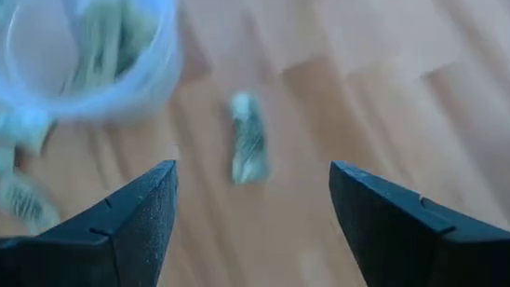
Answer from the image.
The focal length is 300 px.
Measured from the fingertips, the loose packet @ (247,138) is 0.099 metres away.
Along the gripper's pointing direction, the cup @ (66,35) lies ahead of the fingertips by 0.146 metres.
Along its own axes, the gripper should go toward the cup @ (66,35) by 0.137 metres to the left and 0.035 metres up.
